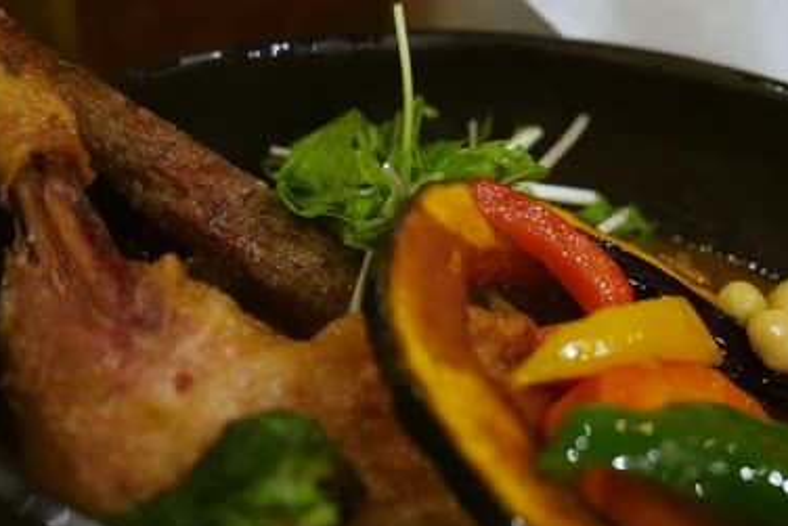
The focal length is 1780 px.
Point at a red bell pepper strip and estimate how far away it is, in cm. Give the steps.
Position in the image: (556, 246)
Edge pixels: (474, 181), (627, 302)
Size in the image = √((627 - 474)² + (302 - 181)²) = 195 px
Real size ≈ 3.4 cm
Distance = focal length · real size / size in the image = 1780 · 3.4 / 195 = 31.0 cm
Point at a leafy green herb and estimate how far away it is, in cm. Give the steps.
Position in the image: (363, 179)
Edge pixels: (277, 185), (529, 154)
Size in the image = √((529 - 277)² + (185 - 154)²) = 254 px
Real size ≈ 5.0 cm
Distance = focal length · real size / size in the image = 1780 · 5.0 / 254 = 35.0 cm
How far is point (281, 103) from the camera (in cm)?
38.6
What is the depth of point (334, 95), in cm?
39.1
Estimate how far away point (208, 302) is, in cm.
28.9
